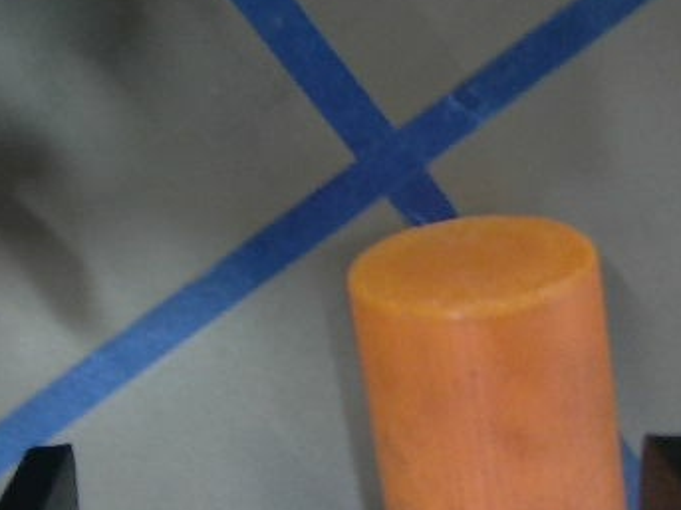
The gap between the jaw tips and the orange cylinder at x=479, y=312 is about 3.5 cm.
